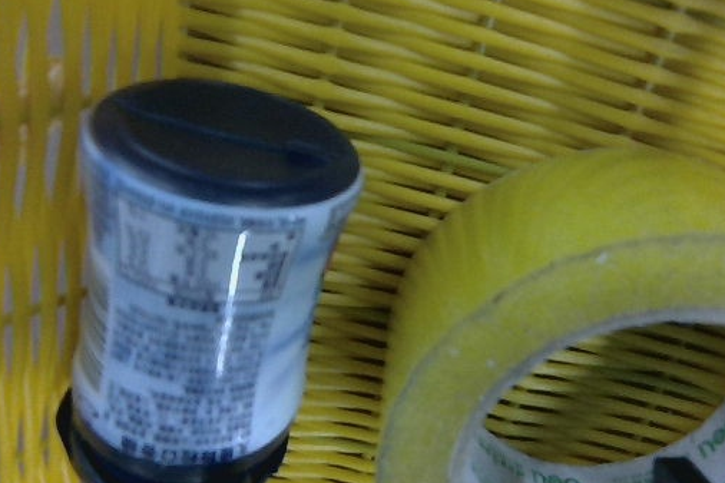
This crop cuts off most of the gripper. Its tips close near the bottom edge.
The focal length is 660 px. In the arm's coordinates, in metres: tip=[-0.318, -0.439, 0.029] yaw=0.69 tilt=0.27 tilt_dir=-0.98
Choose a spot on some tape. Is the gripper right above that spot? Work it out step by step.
Tape: pixel (589, 242)
Spot straight below the gripper: (447, 479)
Error right in the picture ~ 0.023 m
Error up in the picture ~ 0.069 m
Picture right, in the arm's axes = (cos(yaw), sin(yaw)) = (cos(0.69), sin(0.69)) = (0.771, 0.637)
Picture up, in the arm's axes = (-sin(yaw), cos(yaw)) = (-0.637, 0.771)
Move = error right * picture right + error up * picture up = 0.023 * (0.771, 0.637) + 0.069 * (-0.637, 0.771) = (-0.026, 0.068) m
New position = tip + move = (-0.318, -0.439) + (-0.026, 0.068) = (-0.344, -0.371) m
Distance to move = sqrt((-0.026)**2 + 0.068**2) = 0.073 m
Lined up (within 0.02 m)? 0.073 >= 0.02, so no
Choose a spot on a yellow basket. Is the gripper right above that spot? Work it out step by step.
Yellow basket: pixel (482, 35)
Spot straight below the gripper: (447, 479)
Error right in the picture ~ 0.008 m
Error up in the picture ~ 0.101 m
Picture right, in the arm's axes = (cos(yaw), sin(yaw)) = (cos(0.69), sin(0.69)) = (0.771, 0.637)
Picture up, in the arm's axes = (-sin(yaw), cos(yaw)) = (-0.637, 0.771)
Move = error right * picture right + error up * picture up = 0.008 * (0.771, 0.637) + 0.101 * (-0.637, 0.771) = (-0.058, 0.083) m
New position = tip + move = (-0.318, -0.439) + (-0.058, 0.083) = (-0.376, -0.356) m
Distance to move = sqrt((-0.058)**2 + 0.083**2) = 0.101 m
Lined up (within 0.02 m)? 0.101 >= 0.02, so no
